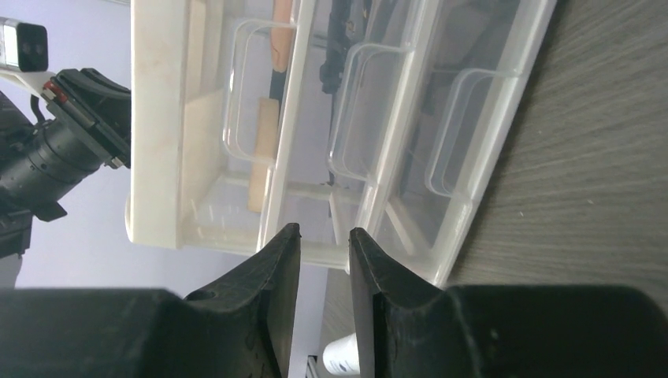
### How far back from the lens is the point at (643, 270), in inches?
5.4in

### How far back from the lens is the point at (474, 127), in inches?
8.7in

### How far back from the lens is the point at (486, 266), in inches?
9.1in

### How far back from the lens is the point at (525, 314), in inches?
1.3in

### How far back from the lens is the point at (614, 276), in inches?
5.8in

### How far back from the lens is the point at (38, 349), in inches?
1.2in

